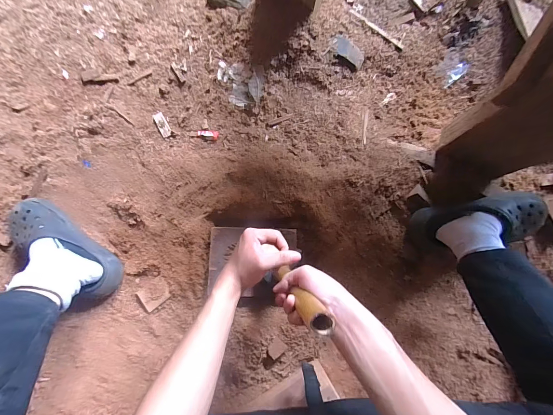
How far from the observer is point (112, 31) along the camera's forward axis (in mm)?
709

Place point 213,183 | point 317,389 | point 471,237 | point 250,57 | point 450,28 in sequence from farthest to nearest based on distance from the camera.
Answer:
1. point 450,28
2. point 250,57
3. point 213,183
4. point 471,237
5. point 317,389

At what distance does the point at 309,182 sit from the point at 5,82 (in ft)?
2.466

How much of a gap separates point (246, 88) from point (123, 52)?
0.328 m

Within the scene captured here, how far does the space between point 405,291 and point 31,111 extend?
951 mm

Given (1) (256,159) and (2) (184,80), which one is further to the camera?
(2) (184,80)

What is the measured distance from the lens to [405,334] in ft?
1.966

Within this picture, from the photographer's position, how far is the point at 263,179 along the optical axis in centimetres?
61.0

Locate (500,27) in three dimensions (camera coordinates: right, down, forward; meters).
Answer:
(0.597, -0.480, 0.755)

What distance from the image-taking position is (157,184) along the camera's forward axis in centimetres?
63.5

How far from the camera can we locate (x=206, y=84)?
0.672 metres

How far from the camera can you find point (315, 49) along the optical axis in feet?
2.170

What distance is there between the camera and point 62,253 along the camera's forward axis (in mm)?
519

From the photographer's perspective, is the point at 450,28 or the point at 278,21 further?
the point at 450,28

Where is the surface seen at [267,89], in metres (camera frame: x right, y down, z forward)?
(-0.022, -0.281, 0.676)

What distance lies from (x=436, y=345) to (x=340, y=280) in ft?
0.776

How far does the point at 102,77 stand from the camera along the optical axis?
2.272ft

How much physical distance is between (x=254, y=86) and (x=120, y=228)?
44.5 cm

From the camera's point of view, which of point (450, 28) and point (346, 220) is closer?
point (346, 220)

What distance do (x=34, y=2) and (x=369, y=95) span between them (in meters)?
0.859

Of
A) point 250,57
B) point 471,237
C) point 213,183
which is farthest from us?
point 250,57

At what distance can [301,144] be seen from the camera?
0.659 metres

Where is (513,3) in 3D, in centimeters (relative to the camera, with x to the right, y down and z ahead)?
(61.3, -52.8, 73.3)
